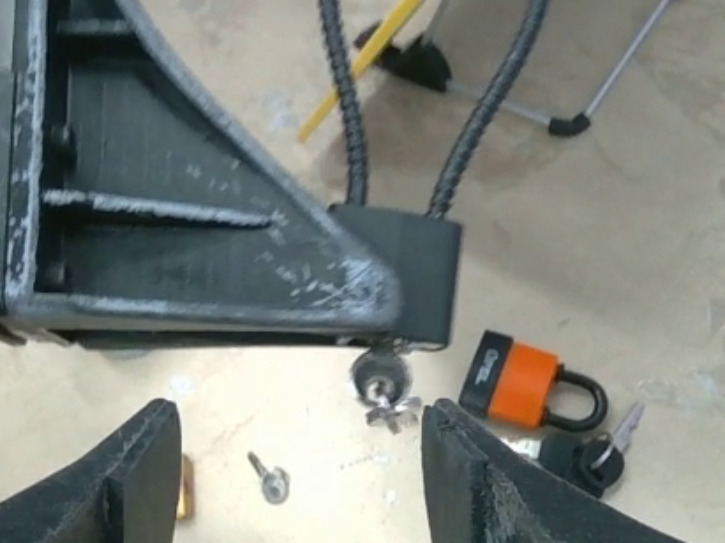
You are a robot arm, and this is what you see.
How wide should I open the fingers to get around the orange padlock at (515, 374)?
A gripper closing on the orange padlock at (515, 374) needs an opening of about 0.041 metres.
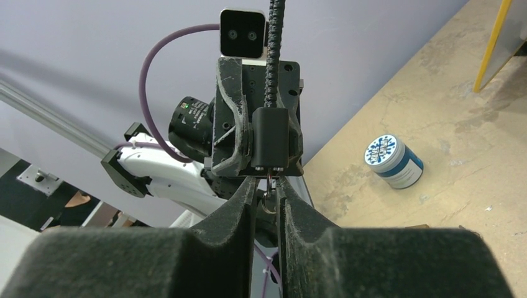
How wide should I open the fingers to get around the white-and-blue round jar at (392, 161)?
A gripper closing on the white-and-blue round jar at (392, 161) needs an opening of about 0.060 metres.
